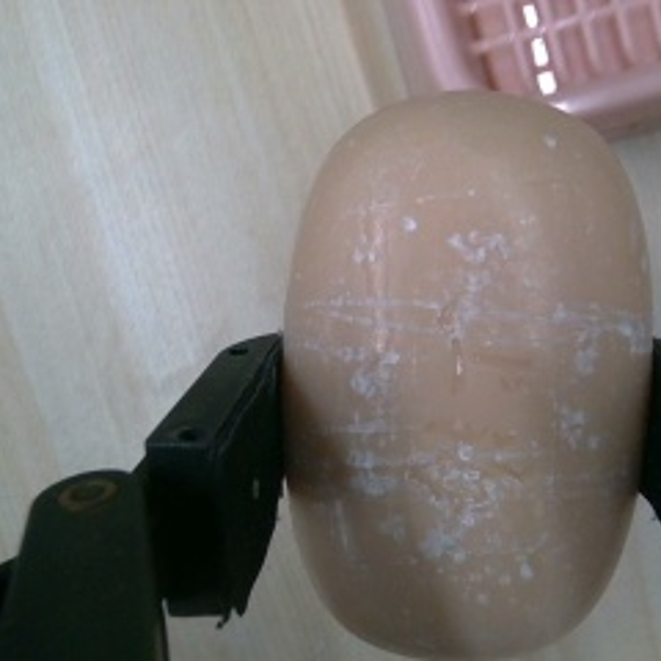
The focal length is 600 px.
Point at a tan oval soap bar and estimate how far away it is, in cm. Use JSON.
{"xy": [469, 334], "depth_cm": 7.6}
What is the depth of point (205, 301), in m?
0.162
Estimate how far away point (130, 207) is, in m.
0.160
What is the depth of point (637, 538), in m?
0.168
